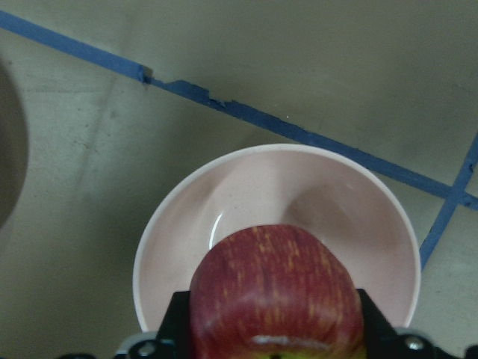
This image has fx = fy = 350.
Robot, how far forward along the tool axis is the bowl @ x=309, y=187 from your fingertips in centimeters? approx. 7.5 cm
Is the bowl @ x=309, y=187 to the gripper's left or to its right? right
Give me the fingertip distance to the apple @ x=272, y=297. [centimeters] approx. 3.9 cm
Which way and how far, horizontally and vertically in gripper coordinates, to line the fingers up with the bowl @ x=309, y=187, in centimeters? right 3.3 cm, then up 4.5 cm
